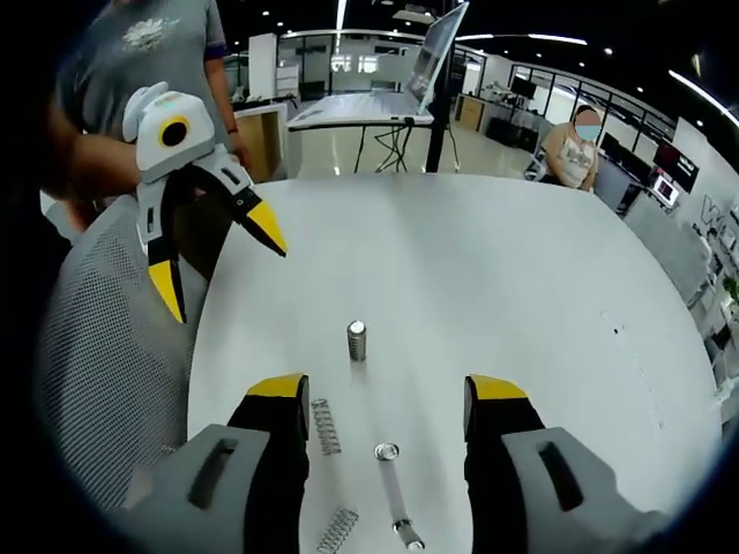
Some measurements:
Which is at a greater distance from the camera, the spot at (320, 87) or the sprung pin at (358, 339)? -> the spot at (320, 87)
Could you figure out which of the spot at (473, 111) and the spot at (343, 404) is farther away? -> the spot at (473, 111)
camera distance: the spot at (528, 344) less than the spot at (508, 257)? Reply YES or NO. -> YES
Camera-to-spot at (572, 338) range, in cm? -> about 24.9 cm
